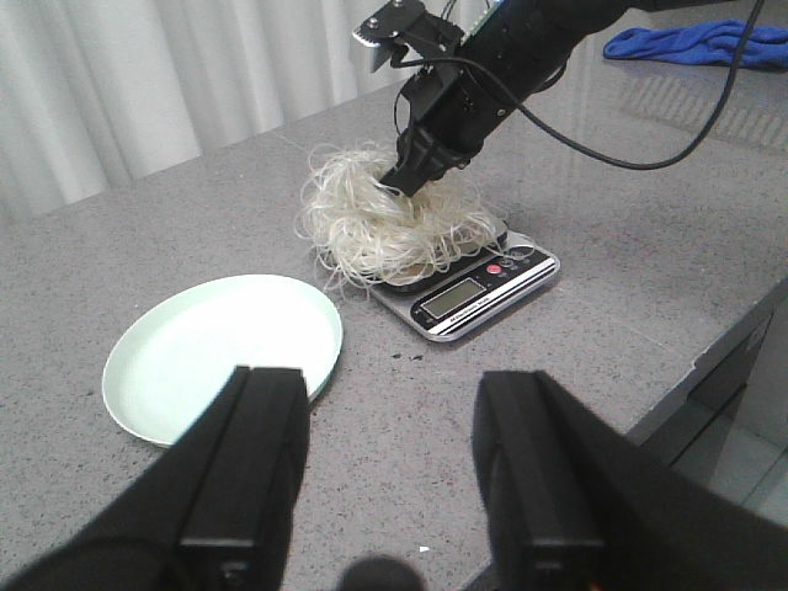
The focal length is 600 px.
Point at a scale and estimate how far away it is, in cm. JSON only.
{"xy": [474, 292], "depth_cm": 49.6}
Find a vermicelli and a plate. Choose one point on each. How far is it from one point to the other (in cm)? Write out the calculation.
Vermicelli: pixel (394, 229), depth ≈ 50.3 cm
Plate: pixel (208, 351), depth ≈ 49.3 cm
Offset across the image ≈ 18.1 cm
Depth offset = 50.3 − 49.3 = 1.0 cm
Straight-line distance = √(offset across the image² + depth offset²) = √(18.1² + 1.0²) = 18.1 cm
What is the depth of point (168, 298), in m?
0.564
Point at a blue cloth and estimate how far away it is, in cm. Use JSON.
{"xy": [695, 44], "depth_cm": 93.1}
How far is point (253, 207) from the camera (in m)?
0.689
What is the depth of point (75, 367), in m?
0.500
